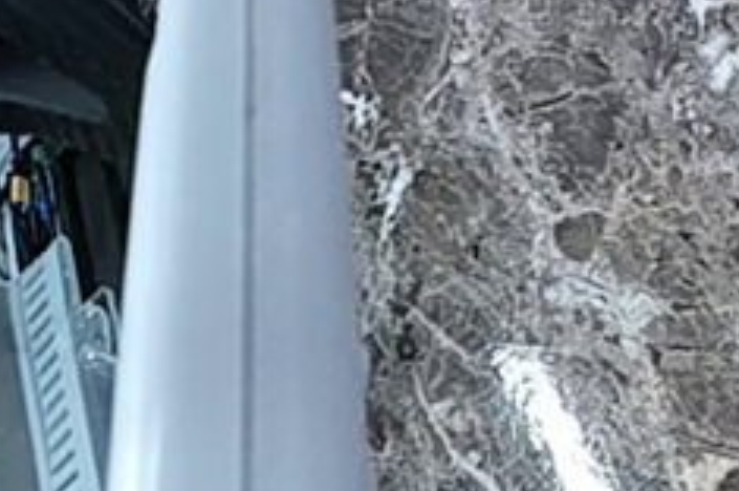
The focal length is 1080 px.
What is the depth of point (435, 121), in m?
0.37
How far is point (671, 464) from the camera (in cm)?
25.5
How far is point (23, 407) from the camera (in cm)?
49.4
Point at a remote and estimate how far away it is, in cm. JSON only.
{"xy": [224, 391], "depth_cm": 6.7}
